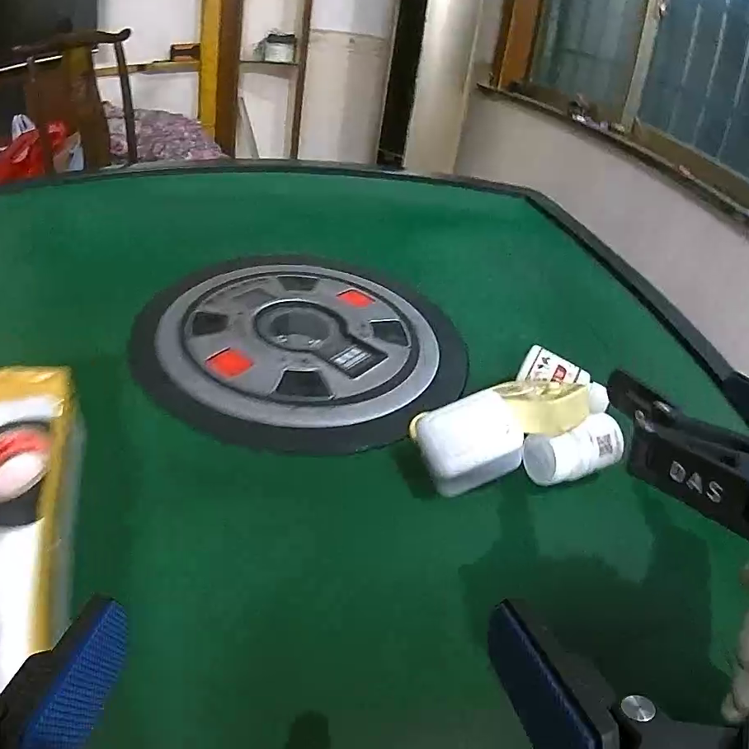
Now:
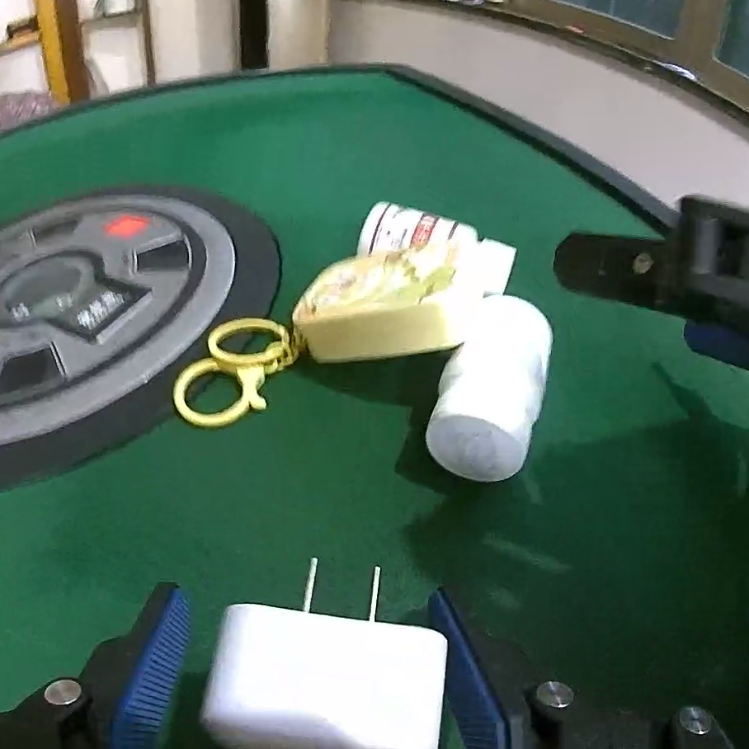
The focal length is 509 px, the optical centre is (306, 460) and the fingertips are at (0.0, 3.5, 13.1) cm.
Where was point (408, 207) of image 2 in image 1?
[552, 352]
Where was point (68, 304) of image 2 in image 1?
[319, 344]
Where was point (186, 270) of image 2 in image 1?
[408, 348]
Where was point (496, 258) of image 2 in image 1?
[600, 395]
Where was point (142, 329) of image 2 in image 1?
[381, 380]
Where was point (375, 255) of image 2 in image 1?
[531, 380]
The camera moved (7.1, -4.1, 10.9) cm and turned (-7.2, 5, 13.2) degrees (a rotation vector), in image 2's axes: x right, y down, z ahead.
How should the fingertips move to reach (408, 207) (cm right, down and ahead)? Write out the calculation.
Same point in image 1: (552, 352)
Lens distortion: too large to triangulate
Depth: about 26.8 cm
Right of the camera: about 6.0 cm
Down from the camera: about -14.8 cm
Offset = (right, down, depth) - fingertips = (6.0, -14.8, 26.8) - (0.0, 3.5, 13.1) = (6.0, -18.3, 13.7) cm
If I closed now, would that point be between the fingertips? no
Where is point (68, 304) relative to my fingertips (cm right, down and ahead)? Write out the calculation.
Same point in image 1: (319, 344)
Lens distortion: too large to triangulate
Depth: about 20.8 cm
Right of the camera: about -11.0 cm
Down from the camera: about -7.2 cm
Offset = (right, down, depth) - fingertips = (-11.0, -7.2, 20.8) - (0.0, 3.5, 13.1) = (-11.0, -10.7, 7.7) cm
If I closed now, would that point be between the fingertips? no
